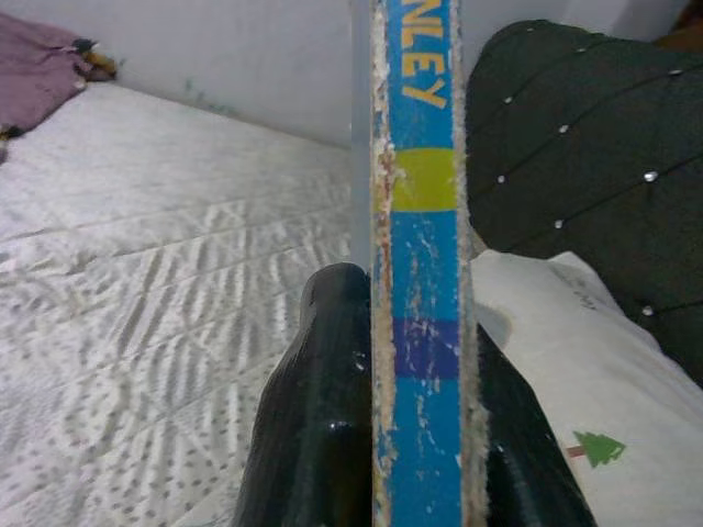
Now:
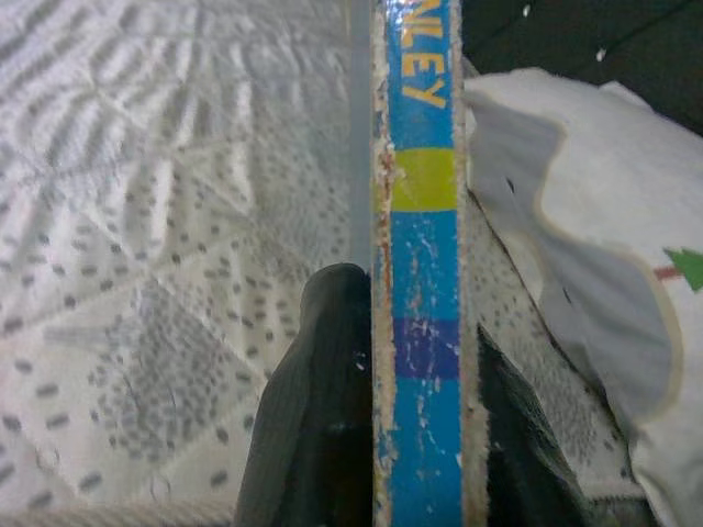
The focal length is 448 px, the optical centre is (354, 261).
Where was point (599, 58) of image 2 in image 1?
[557, 226]
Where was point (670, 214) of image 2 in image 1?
[579, 402]
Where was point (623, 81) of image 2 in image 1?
[575, 250]
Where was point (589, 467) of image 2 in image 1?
out of view
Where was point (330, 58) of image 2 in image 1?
[344, 248]
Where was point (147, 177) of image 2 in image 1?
[224, 402]
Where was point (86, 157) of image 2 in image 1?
[188, 394]
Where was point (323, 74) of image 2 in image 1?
hidden
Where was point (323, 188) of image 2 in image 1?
hidden
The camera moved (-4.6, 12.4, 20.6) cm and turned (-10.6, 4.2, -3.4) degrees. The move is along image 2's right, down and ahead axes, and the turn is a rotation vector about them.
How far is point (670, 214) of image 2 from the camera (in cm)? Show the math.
Match in image 1: (579, 402)
Lens distortion: small
With the camera's turn undone = (579, 402) rotated by (10.6, -4.2, 3.4) degrees = (525, 323)
Disparity in x = 525 - 670 = -145 px
Pixels from centre = 525 - 354 = 171 px
Depth = (focal length × move right - pixels from centre × move ahead) / disparity = (448 × (-4.6) - 171 × 20.6) / (-145) = (-2060.8 - 3522.6) / (-145) = -5583.4 / (-145) = 38.5 cm
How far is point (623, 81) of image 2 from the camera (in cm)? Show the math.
Match in image 1: (575, 250)
Lens distortion: small
With the camera's turn undone = (575, 250) rotated by (10.6, -4.2, 3.4) degrees = (542, 180)
Disparity in y = 180 - 81 = 99 px
Pixels from centre = 180 - 261 = -81 px
Depth = (focal length × move down - pixels from centre × move ahead) / disparity = (448 × 12.4 - (-81) × 20.6) / 99 = (5555.2 - (-1668.6)) / 99 = 7223.8 / 99 = 73.0 cm
